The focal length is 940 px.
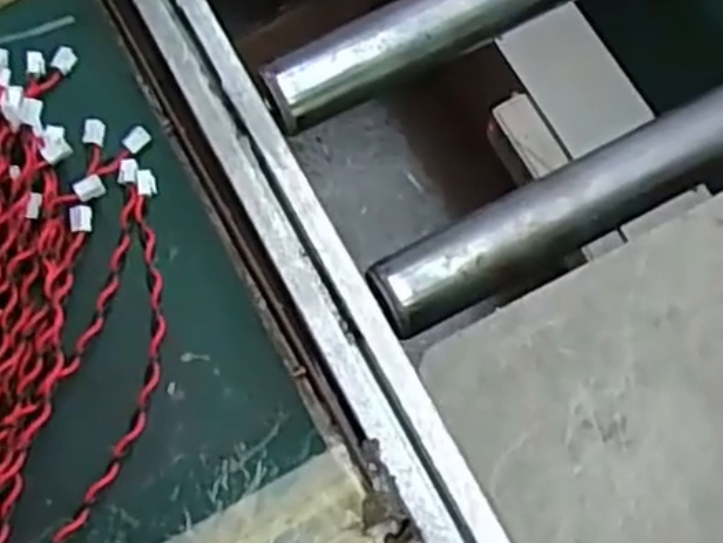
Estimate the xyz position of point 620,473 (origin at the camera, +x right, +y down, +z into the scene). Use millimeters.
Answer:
(134, 105, 486)

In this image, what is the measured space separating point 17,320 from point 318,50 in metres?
0.250

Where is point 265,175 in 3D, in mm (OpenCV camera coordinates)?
(-56, -57, 555)

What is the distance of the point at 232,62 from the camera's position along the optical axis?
0.577m

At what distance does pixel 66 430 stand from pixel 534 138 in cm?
49.5

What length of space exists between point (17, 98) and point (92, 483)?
21.9 centimetres

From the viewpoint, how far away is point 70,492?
0.471 meters

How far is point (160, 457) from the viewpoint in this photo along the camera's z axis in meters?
0.478

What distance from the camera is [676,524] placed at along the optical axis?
477mm

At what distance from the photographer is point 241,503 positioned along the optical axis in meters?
0.472

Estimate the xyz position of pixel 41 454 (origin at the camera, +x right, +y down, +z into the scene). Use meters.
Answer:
(-0.162, 0.093, 0.473)

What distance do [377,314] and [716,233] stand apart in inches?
7.77

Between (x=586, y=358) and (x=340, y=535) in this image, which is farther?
(x=586, y=358)

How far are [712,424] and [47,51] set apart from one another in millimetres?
428

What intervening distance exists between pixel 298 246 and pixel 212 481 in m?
0.143

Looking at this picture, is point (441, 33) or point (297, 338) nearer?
point (297, 338)

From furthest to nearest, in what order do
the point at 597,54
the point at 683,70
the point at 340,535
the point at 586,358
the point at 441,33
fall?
1. the point at 683,70
2. the point at 597,54
3. the point at 441,33
4. the point at 586,358
5. the point at 340,535

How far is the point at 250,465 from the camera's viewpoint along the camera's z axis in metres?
0.476

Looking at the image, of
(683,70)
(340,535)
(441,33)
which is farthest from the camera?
(683,70)

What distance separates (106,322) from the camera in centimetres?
50.0

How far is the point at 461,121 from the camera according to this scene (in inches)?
48.26

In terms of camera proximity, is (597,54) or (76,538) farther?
(597,54)

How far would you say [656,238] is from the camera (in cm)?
52.7
